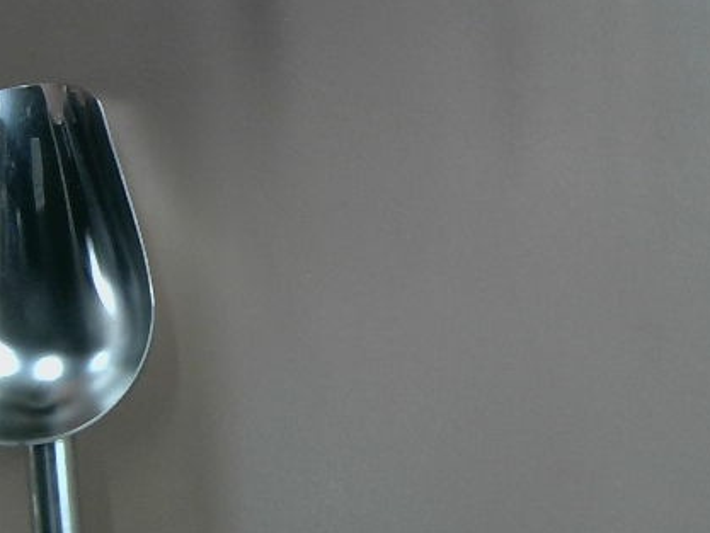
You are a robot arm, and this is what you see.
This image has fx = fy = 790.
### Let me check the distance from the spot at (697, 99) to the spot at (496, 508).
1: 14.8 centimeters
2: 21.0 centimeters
2

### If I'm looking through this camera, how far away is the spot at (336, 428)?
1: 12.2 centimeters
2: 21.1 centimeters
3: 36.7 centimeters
3

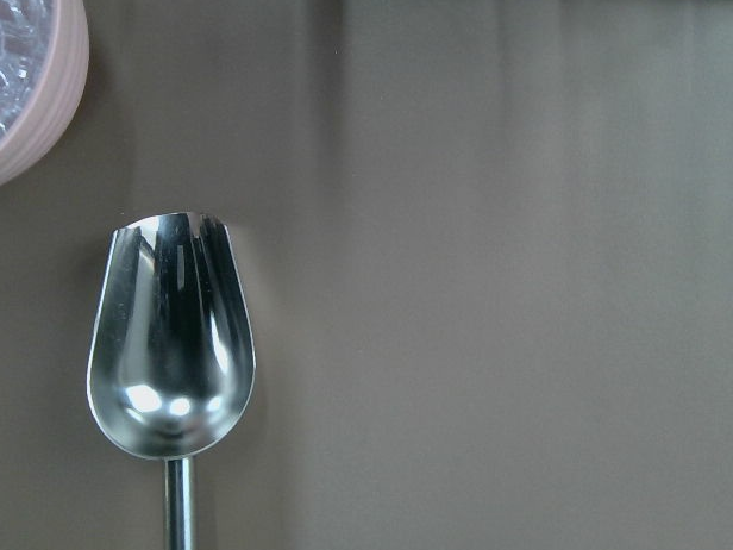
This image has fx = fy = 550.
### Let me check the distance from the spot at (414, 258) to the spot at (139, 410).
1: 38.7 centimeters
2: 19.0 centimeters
2

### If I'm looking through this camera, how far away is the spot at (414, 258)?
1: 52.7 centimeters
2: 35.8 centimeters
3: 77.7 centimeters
2

